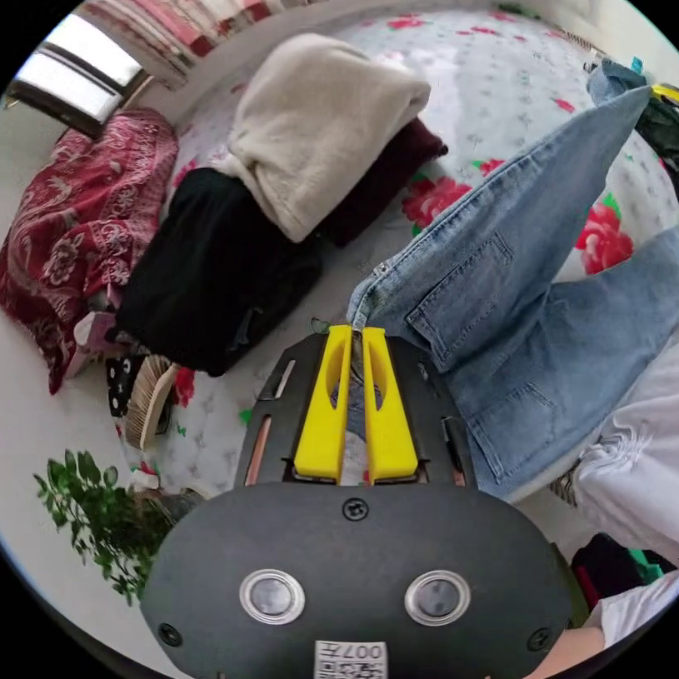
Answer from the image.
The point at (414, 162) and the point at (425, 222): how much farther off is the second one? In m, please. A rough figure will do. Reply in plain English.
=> The point at (425, 222) sits 0.08 meters further back.
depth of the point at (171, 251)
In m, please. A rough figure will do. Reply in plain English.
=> The depth is 0.30 meters.
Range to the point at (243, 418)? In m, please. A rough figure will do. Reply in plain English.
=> Depth: 0.47 meters.
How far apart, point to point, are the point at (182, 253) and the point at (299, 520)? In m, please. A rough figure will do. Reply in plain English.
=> Estimated: 0.38 meters.
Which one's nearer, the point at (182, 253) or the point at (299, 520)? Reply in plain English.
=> Going with the point at (299, 520).
